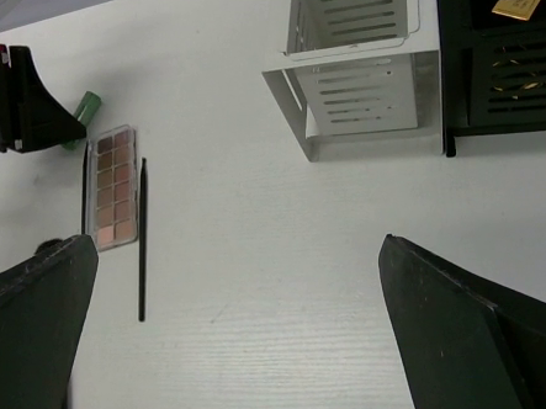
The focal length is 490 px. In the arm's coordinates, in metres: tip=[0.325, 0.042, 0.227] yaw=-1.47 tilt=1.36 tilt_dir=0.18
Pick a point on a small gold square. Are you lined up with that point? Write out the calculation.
Small gold square: at (520, 3)
Going straight down, the gripper lands at: (360, 350)
Offset right in the picture ≈ 0.137 m
Offset up in the picture ≈ 0.182 m
Picture right, in the arm's axes = (cos(yaw), sin(yaw)) = (cos(-1.47), sin(-1.47)) = (0.101, -0.995)
Picture up, in the arm's axes = (-sin(yaw), cos(yaw)) = (0.995, 0.101)
Move = offset right × picture right + offset up × picture up = 0.137 × (0.101, -0.995) + 0.182 × (0.995, 0.101) = (0.195, -0.118) m
Goal = tip + move = (0.325, 0.042) + (0.195, -0.118) = (0.520, -0.076) m
Length of the move = √(0.195² + (-0.118)²) = 0.228 m
Lined up (within 0.02 m)? 0.228 ≥ 0.02, so no
